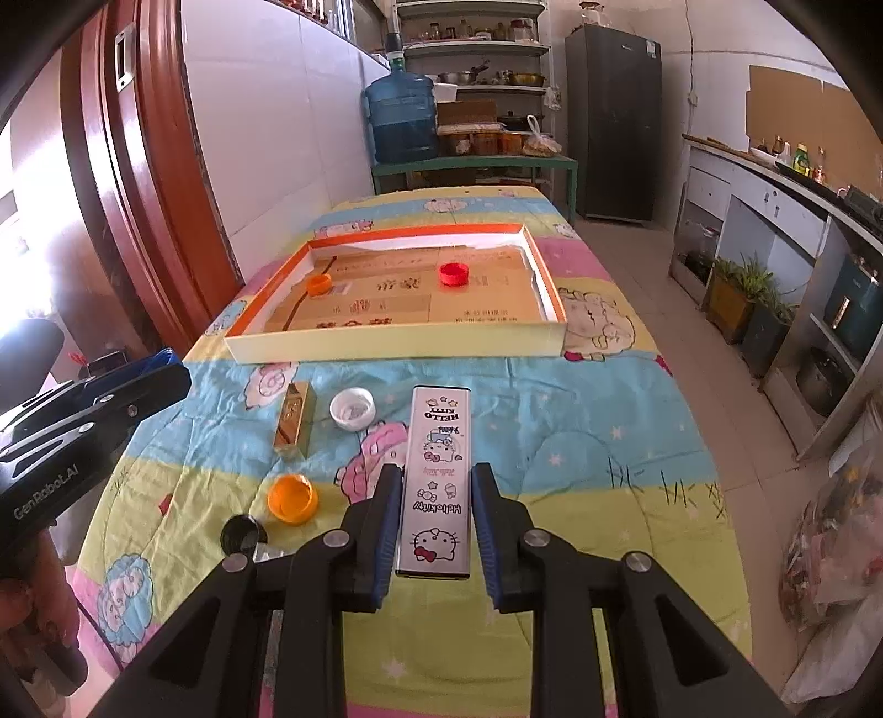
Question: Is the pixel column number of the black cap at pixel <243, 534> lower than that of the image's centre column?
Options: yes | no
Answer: yes

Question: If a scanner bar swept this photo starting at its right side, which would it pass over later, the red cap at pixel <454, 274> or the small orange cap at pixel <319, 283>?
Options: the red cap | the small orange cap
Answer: the small orange cap

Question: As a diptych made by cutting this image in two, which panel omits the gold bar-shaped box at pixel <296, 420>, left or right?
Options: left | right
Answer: right

